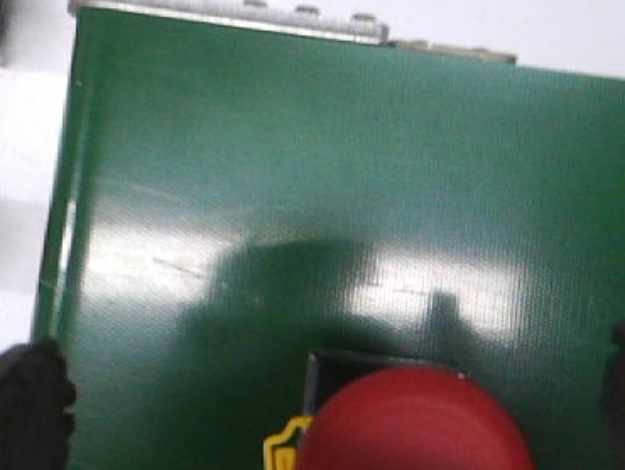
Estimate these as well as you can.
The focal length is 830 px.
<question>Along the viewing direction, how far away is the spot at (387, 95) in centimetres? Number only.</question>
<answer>20.5</answer>
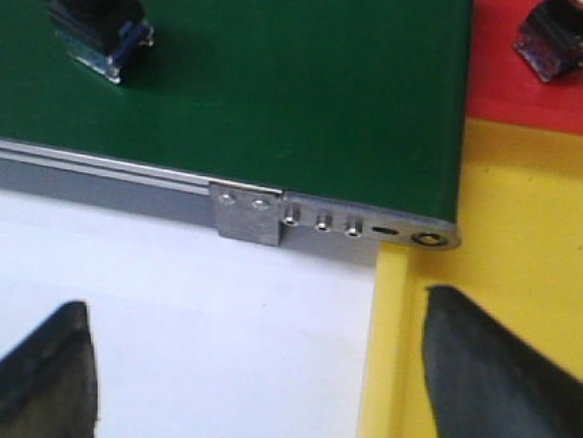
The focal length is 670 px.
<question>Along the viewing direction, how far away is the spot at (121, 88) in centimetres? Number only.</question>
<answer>31.1</answer>
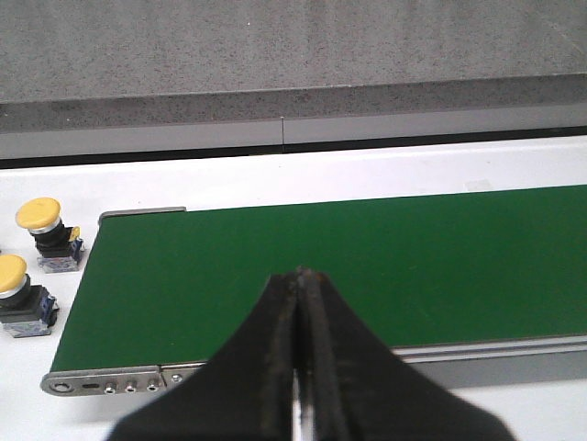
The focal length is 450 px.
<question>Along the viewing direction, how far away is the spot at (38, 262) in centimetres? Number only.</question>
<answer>46.4</answer>
